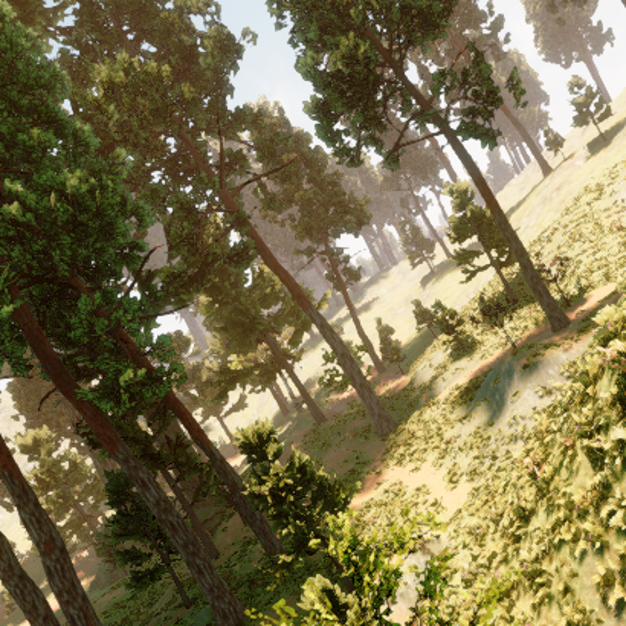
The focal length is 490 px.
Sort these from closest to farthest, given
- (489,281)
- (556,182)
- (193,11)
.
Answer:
(193,11)
(489,281)
(556,182)

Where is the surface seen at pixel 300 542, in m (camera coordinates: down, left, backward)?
(7.80, 0.36, -16.08)

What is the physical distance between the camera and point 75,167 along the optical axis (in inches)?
815

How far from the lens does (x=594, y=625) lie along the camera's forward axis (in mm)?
7562

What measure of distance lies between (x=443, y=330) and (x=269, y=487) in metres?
17.4

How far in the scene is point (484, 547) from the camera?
1241 centimetres

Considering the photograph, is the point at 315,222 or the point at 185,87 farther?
the point at 315,222

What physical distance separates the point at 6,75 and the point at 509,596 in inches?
914

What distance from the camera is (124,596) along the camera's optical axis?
27724 mm

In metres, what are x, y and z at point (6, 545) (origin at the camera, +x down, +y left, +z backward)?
(8.85, 11.31, -19.39)

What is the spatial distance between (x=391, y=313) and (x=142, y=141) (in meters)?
43.7

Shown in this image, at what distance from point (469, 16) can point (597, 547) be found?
5763 cm

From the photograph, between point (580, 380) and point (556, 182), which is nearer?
point (580, 380)

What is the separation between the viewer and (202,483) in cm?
2619

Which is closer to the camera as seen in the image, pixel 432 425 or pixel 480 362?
pixel 432 425

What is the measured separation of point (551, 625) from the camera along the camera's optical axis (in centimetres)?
858

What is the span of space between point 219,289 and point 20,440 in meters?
26.0

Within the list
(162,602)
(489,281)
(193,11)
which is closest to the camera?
(162,602)

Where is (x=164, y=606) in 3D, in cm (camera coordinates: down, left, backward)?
(1331, 656, -2204)

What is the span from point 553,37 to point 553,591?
8881 cm

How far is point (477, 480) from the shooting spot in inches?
635

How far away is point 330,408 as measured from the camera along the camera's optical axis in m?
41.2

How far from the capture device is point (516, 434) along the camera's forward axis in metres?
15.5
